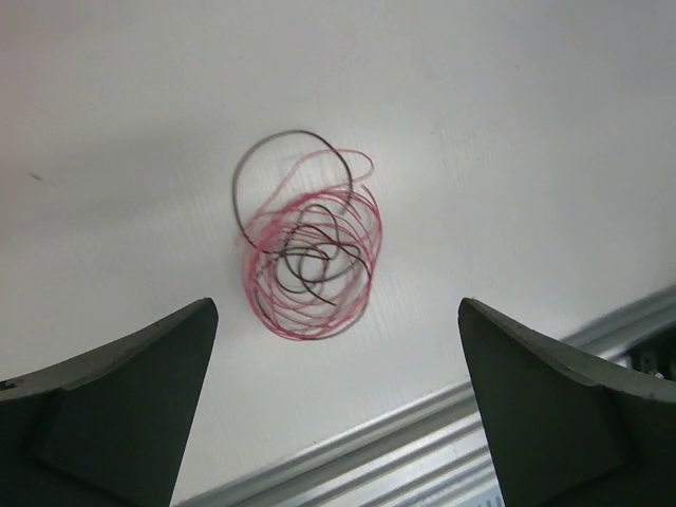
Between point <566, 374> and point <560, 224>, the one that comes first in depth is point <566, 374>.
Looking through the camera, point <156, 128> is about 29.9 cm away.
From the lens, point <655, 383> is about 7.5 cm away.
